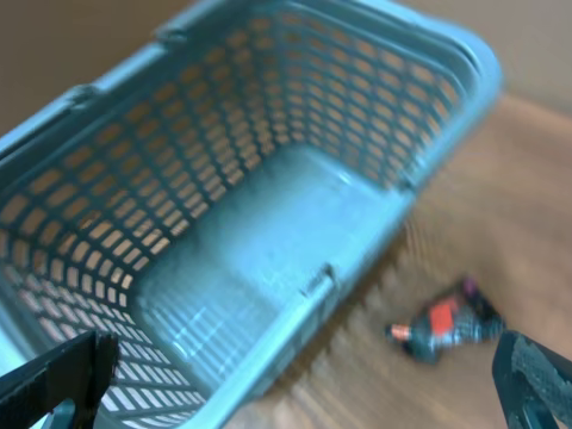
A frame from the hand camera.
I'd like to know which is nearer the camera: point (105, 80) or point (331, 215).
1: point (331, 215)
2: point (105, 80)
2
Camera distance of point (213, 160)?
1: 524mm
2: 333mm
1
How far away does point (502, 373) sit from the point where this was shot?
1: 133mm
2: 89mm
2
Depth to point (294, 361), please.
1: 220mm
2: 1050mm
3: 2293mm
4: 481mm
4
